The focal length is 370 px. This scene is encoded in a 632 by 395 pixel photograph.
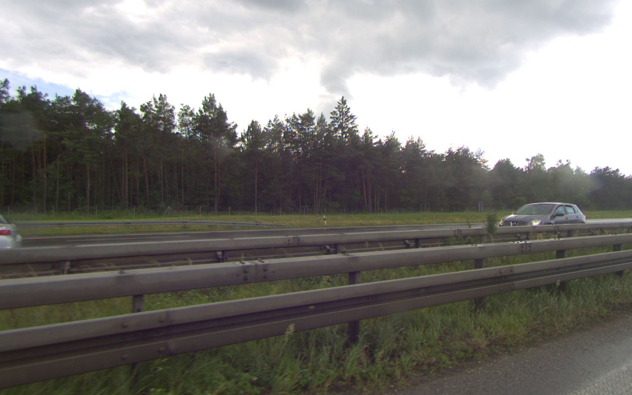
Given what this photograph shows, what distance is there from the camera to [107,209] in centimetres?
3971

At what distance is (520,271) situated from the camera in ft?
15.5

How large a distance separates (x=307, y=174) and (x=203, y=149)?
1828 cm

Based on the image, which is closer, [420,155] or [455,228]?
[455,228]

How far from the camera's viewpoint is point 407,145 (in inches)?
2741

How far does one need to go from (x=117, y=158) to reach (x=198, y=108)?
11.7 metres

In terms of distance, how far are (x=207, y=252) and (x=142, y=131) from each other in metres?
44.8

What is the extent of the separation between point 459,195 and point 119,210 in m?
64.9

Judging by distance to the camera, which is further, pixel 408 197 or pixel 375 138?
pixel 408 197

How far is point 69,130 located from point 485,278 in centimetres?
4388

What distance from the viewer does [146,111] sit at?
44630 millimetres

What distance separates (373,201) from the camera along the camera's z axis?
6293 centimetres

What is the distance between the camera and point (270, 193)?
50.5 metres

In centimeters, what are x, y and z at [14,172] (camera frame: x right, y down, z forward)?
(-3748, -301, 4519)

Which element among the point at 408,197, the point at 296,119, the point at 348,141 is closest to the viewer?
the point at 296,119

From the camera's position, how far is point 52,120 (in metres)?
43.3

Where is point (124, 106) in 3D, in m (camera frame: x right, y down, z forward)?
(-21.06, -9.66, 40.32)

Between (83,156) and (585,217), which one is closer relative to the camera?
(585,217)

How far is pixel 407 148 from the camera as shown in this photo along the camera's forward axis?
67372 millimetres

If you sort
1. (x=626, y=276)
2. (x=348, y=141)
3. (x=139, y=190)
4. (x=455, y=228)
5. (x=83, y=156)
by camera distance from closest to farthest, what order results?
(x=626, y=276), (x=455, y=228), (x=83, y=156), (x=139, y=190), (x=348, y=141)

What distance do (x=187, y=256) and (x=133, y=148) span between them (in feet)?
136

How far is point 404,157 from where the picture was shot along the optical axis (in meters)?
69.4

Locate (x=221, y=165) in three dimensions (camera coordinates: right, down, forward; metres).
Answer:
(-14.45, -4.77, 56.63)
